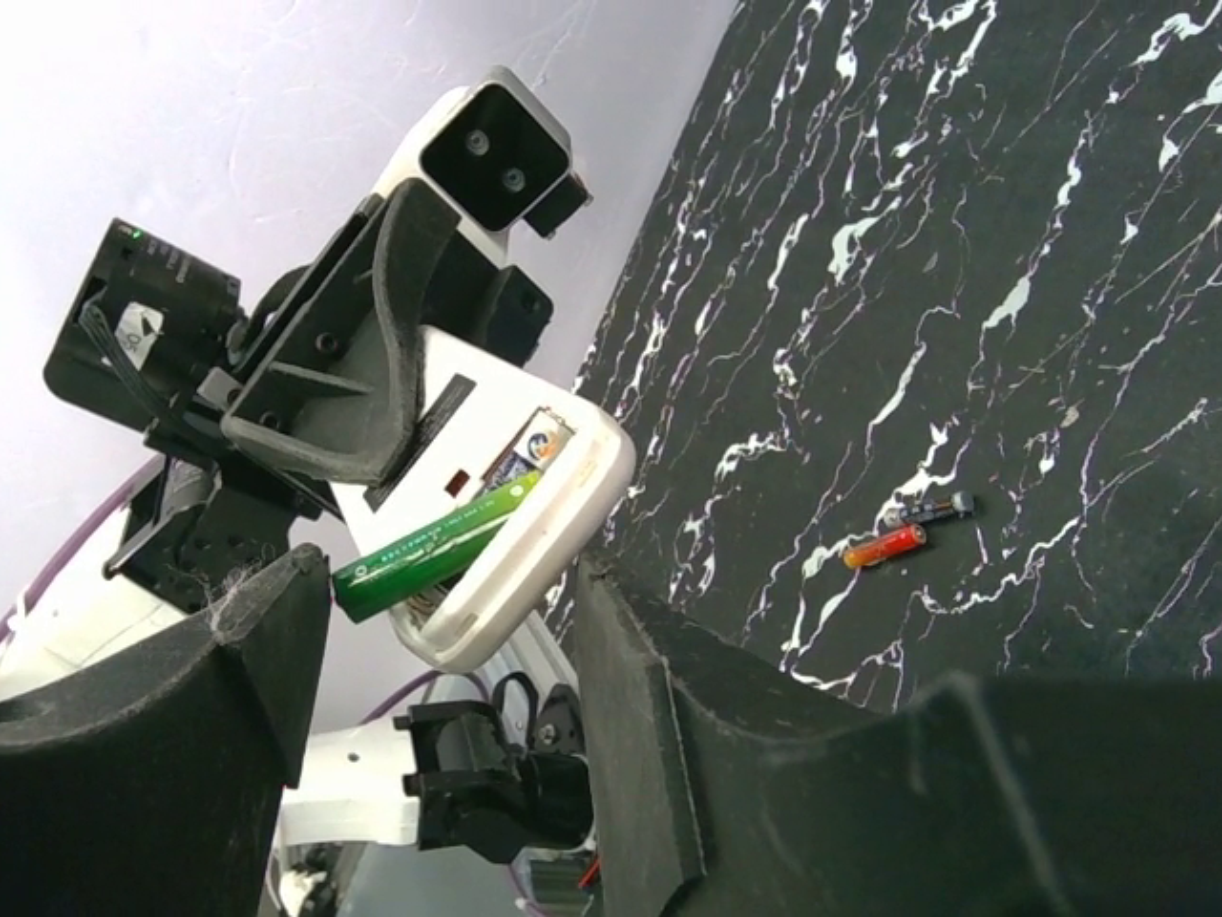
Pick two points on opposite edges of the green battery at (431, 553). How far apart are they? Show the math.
Physical size ≈ 3.6 cm
Endpoints: (339, 603), (516, 509)
Size in pixels = √((516 - 339)² + (603 - 509)²) = 200 px
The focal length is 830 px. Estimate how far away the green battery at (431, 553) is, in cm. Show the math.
Distance from the camera = focal length × physical size / size in pixels = 830 × 3.6 / 200 = 14.9 cm
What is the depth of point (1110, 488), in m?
0.331
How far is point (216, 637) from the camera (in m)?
0.097
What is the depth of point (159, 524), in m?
0.345
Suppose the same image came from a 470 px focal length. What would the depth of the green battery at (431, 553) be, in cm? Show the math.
Distance from the camera = focal length × physical size / size in pixels = 470 × 3.6 / 200 = 8.5 cm
